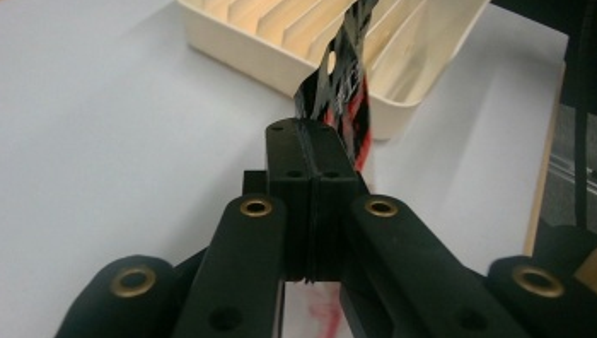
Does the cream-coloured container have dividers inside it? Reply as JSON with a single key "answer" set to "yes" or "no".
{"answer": "yes"}

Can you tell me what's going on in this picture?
A black robotic gripper is holding a shiny black and red wrapper-like item over a white surface, with a cream-coloured divided container just beyond it.

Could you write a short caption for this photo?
A black gripper grasps a shiny packet beside a cream-coloured divided tray.

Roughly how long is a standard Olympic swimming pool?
An Olympic swimming pool is 50 metres long.

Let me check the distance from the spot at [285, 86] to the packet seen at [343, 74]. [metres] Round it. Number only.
0.18

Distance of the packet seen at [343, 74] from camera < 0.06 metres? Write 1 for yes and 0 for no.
0

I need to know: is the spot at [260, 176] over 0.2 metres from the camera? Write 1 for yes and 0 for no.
0

